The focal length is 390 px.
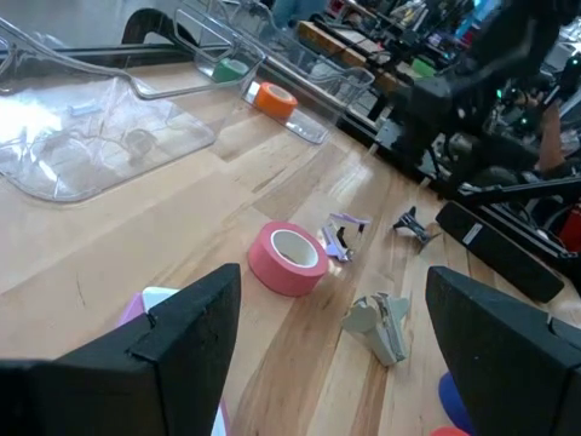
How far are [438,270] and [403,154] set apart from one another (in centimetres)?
60.3

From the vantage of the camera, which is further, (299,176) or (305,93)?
(305,93)

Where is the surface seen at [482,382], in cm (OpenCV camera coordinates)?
(4.0, 3.4, 8.0)

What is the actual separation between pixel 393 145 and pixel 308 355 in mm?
508

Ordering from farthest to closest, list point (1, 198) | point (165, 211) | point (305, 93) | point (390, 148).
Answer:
point (305, 93), point (390, 148), point (165, 211), point (1, 198)

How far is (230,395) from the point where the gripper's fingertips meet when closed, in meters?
0.15

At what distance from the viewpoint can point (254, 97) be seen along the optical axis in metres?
0.61

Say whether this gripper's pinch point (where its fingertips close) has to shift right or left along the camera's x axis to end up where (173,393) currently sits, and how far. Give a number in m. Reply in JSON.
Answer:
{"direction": "left", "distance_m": 0.032}

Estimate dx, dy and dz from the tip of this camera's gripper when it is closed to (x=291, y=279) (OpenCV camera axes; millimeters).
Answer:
(-12, 27, 193)

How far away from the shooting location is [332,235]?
40.3 cm

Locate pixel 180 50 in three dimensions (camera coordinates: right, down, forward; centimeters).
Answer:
(-16.5, -25.4, 59.8)

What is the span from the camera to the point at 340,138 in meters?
0.67

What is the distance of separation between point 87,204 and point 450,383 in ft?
1.01

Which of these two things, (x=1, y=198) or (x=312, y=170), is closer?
(x=1, y=198)

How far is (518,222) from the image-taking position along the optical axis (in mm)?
725

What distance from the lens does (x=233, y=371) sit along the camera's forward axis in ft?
0.78

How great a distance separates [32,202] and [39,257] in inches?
1.96

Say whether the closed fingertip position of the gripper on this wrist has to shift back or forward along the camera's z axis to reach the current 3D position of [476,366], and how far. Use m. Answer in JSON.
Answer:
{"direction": "back", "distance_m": 0.027}

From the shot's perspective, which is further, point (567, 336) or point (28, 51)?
point (28, 51)

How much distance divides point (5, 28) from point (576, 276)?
0.84m

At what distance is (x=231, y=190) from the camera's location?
1.283 feet

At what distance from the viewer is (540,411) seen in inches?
2.50

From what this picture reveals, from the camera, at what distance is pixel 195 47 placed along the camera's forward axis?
60.6cm

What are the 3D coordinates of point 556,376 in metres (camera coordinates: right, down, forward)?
(0.042, 0.025, 0.060)

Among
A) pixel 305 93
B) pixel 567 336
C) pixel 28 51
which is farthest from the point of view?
pixel 305 93

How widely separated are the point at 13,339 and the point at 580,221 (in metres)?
0.89

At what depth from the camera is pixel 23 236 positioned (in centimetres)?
24.4
